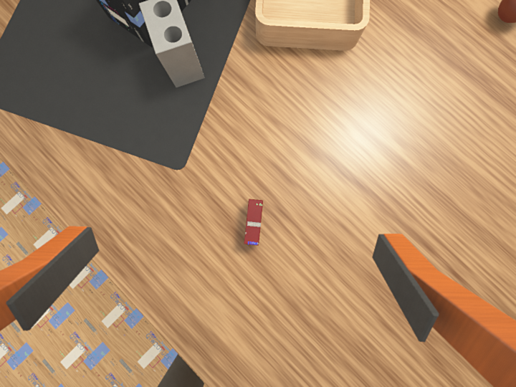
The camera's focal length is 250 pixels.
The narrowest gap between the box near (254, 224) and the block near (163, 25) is 0.18 m.
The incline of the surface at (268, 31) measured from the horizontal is 90°.
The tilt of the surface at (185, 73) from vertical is 0°.
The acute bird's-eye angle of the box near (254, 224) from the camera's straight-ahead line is 7°.
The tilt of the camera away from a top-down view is 7°.
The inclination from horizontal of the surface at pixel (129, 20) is 90°.
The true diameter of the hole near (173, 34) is 0.02 m.
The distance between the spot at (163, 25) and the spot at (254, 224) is 0.25 m.
